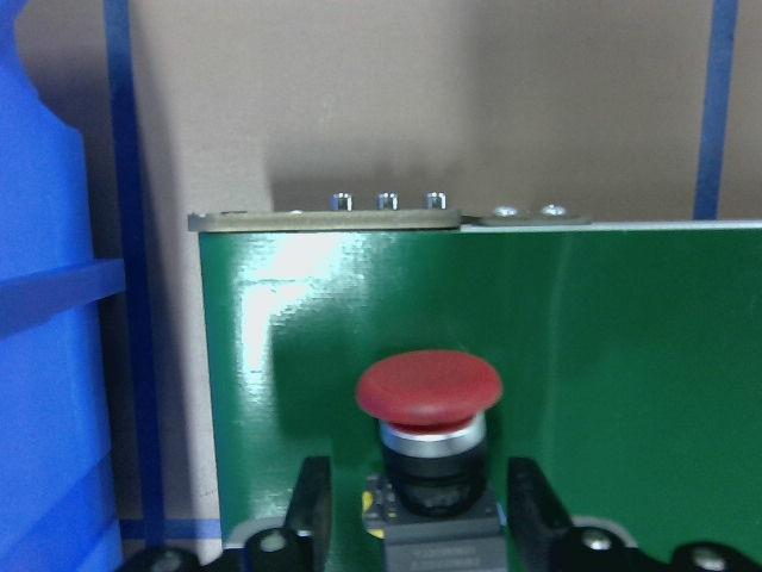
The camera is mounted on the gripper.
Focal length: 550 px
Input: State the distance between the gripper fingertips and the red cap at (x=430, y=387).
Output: Around 30 millimetres.
